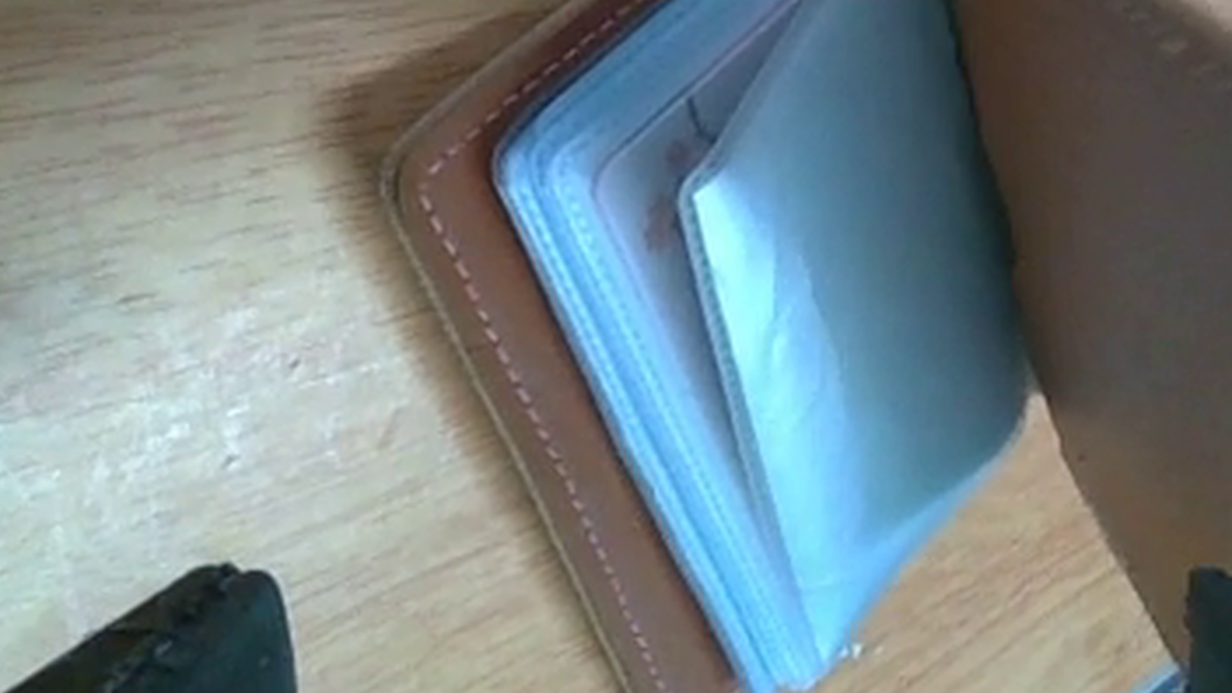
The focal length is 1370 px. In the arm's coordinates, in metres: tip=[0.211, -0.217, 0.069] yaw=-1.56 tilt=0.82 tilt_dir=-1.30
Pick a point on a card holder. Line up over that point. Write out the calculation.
Card holder: at (1132, 117)
Where the gripper would land: (294, 386)
Offset right in the picture ≈ 0.059 m
Offset up in the picture ≈ 0.027 m
Picture right, in the arm's axes = (cos(yaw), sin(yaw)) = (cos(-1.56), sin(-1.56)) = (0.011, -1.000)
Picture up, in the arm's axes = (-sin(yaw), cos(yaw)) = (1.000, 0.011)
Move = offset right × picture right + offset up × picture up = 0.059 × (0.011, -1.000) + 0.027 × (1.000, 0.011) = (0.028, -0.059) m
Target = tip + move = (0.211, -0.217) + (0.028, -0.059) = (0.239, -0.276) m
Length of the move = √(0.028² + (-0.059)²) = 0.065 m
Lined up already (within 0.02 m)? 0.065 ≥ 0.02, so no
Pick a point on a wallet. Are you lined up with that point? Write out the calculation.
Wallet: at (1132, 187)
Where the gripper would land: (294, 386)
Offset right in the picture ≈ 0.062 m
Offset up in the picture ≈ 0.020 m
Picture right, in the arm's axes = (cos(yaw), sin(yaw)) = (cos(-1.56), sin(-1.56)) = (0.011, -1.000)
Picture up, in the arm's axes = (-sin(yaw), cos(yaw)) = (1.000, 0.011)
Move = offset right × picture right + offset up × picture up = 0.062 × (0.011, -1.000) + 0.020 × (1.000, 0.011) = (0.021, -0.062) m
Target = tip + move = (0.211, -0.217) + (0.021, -0.062) = (0.232, -0.279) m
Length of the move = √(0.021² + (-0.062)²) = 0.065 m
Lined up (within 0.02 m)? 0.065 ≥ 0.02, so no
